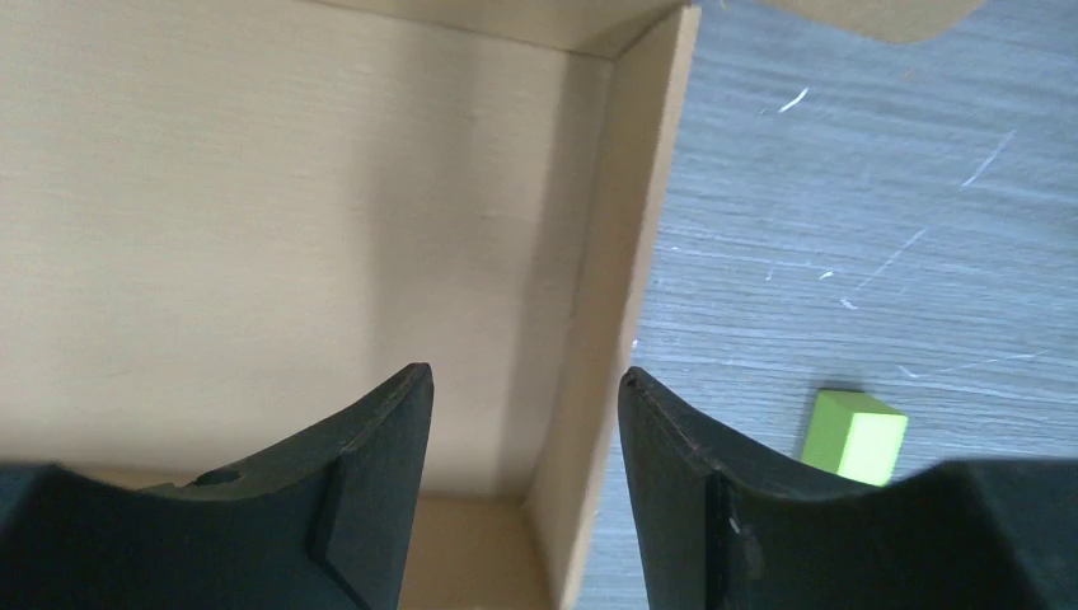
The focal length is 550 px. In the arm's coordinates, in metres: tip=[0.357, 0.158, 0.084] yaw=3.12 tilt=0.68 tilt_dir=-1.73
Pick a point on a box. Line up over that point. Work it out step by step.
Box: pixel (331, 193)
Going straight down, the gripper lands at: (503, 321)
Gap right in the picture: about -0.062 m
Gap up in the picture: about 0.050 m
Picture right, in the arm's axes = (cos(yaw), sin(yaw)) = (cos(3.12), sin(3.12)) = (-1.000, 0.022)
Picture up, in the arm's axes = (-sin(yaw), cos(yaw)) = (-0.022, -1.000)
Move = gap right * picture right + gap up * picture up = -0.062 * (-1.000, 0.022) + 0.050 * (-0.022, -1.000) = (0.061, -0.051) m
New position = tip + move = (0.357, 0.158) + (0.061, -0.051) = (0.418, 0.107) m
Length of the move = sqrt(0.061^2 + (-0.051)^2) = 0.080 m
Lined up already (within 0.02 m)? 0.080 >= 0.02, so no
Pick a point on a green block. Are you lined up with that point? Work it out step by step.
Green block: pixel (854, 428)
Going straight down, the gripper lands at: (503, 321)
Gap right in the picture: about 0.144 m
Gap up in the picture: about -0.045 m
Picture right, in the arm's axes = (cos(yaw), sin(yaw)) = (cos(3.12), sin(3.12)) = (-1.000, 0.022)
Picture up, in the arm's axes = (-sin(yaw), cos(yaw)) = (-0.022, -1.000)
Move = gap right * picture right + gap up * picture up = 0.144 * (-1.000, 0.022) + (-0.045) * (-0.022, -1.000) = (-0.143, 0.048) m
New position = tip + move = (0.357, 0.158) + (-0.143, 0.048) = (0.214, 0.206) m
Length of the move = sqrt((-0.143)^2 + 0.048^2) = 0.151 m
Lined up (within 0.02 m)? 0.151 >= 0.02, so no
